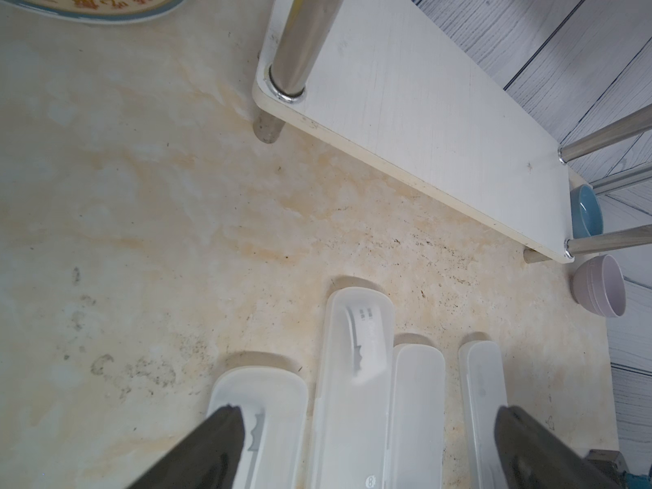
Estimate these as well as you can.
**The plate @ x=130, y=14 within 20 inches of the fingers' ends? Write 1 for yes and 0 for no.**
1

